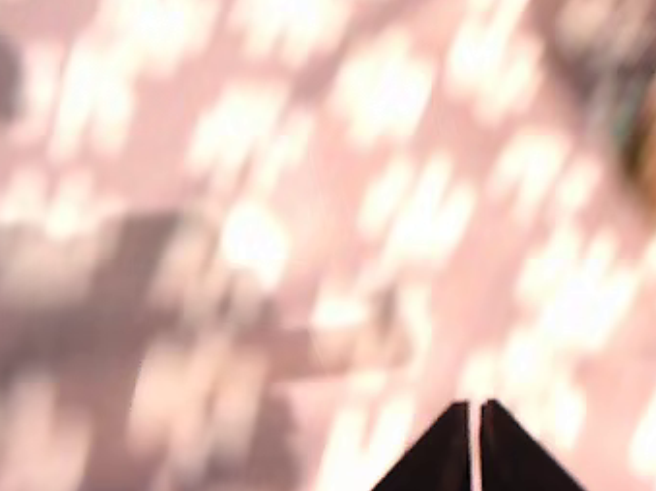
**Question:** Find the depth of the spot at 320,285. (in centimetres) Round it. Number only.
**Answer:** 24

**Question:** Distance from camera to the spot at 47,290: does it exceed 14 cm? Yes or no?
**Answer:** yes

**Question:** How far would I have to move to get from the spot at 320,285 to the spot at 633,325 in a straight line, in centimetres? Round it. Number only.
**Answer:** 9

